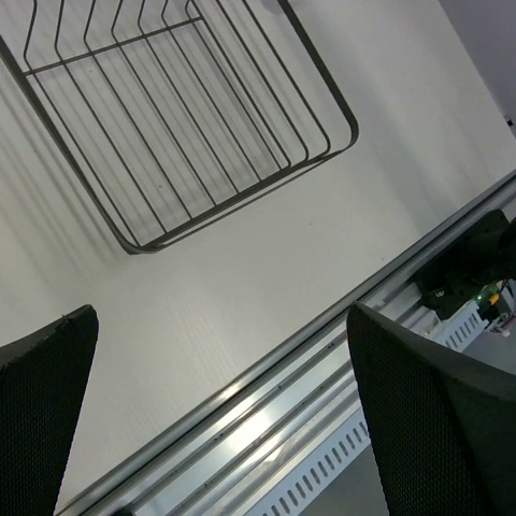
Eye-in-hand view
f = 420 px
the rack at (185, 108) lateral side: left
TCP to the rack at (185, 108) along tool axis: 33.3 centimeters
